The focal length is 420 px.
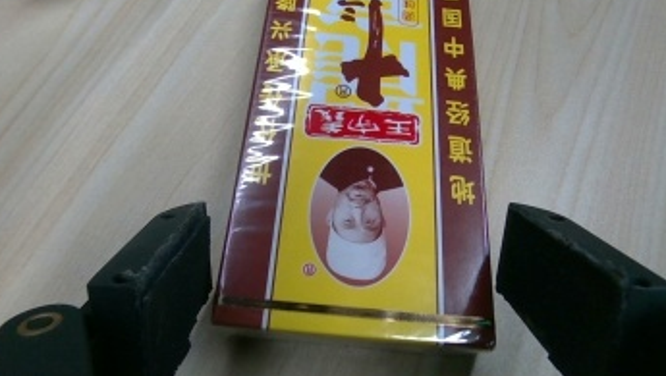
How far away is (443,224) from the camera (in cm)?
10.3

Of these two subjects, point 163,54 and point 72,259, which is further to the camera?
point 163,54

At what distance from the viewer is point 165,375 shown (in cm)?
6.9

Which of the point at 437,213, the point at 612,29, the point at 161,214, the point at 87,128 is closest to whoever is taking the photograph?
the point at 161,214

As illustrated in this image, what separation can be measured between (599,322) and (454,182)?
0.047 m

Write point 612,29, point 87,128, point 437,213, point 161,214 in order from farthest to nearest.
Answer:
point 612,29 > point 87,128 > point 437,213 > point 161,214

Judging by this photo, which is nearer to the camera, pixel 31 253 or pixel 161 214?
pixel 161 214

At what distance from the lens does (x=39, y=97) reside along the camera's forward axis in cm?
13.0

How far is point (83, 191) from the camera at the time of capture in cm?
11.9

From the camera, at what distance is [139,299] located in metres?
0.060

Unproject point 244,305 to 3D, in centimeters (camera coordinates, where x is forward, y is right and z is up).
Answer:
(9.0, -1.9, -2.6)

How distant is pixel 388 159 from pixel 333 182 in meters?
0.016

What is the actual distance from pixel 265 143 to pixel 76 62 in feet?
0.257

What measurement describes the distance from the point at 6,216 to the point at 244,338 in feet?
0.249

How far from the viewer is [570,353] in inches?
2.93

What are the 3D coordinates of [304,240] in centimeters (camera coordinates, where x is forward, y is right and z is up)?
(9.9, -0.7, -1.2)

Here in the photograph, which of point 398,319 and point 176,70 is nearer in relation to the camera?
point 398,319

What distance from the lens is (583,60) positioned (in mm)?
152

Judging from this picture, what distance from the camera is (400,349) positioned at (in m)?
0.104

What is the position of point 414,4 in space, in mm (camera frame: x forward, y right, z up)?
(132, 25, 56)

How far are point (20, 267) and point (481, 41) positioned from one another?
0.162 m

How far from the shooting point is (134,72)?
0.448 feet

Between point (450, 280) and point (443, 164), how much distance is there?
0.098 feet
